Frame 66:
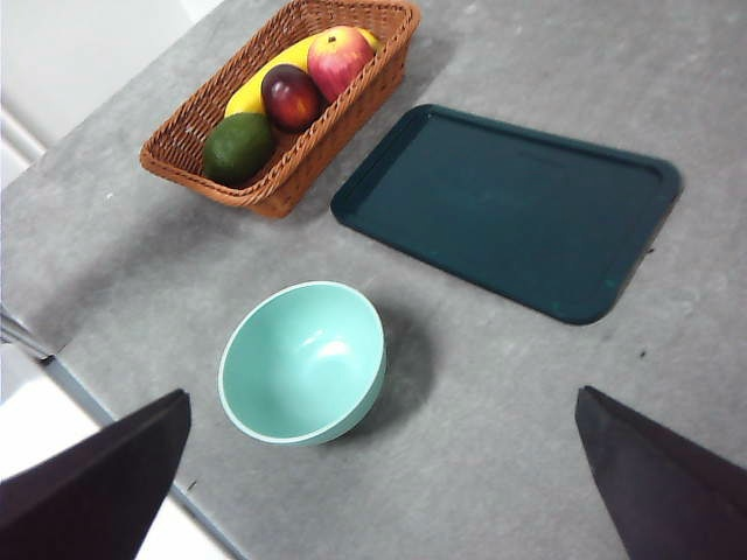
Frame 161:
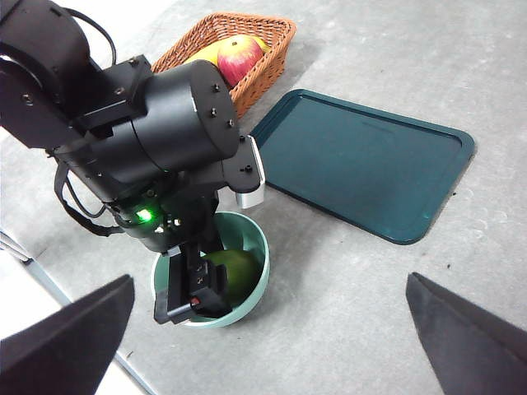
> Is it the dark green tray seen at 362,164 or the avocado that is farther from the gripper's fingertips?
the dark green tray
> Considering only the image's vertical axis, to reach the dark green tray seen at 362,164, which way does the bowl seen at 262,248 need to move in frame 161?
up
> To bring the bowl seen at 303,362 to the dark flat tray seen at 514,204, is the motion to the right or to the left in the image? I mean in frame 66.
right
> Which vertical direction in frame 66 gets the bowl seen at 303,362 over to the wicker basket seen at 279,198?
up
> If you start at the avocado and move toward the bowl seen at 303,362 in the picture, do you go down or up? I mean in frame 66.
down
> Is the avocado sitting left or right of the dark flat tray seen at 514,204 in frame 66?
left
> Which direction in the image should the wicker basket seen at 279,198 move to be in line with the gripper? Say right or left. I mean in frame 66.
right
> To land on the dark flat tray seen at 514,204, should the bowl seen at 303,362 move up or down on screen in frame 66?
up
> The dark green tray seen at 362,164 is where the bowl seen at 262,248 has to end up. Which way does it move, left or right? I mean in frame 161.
right
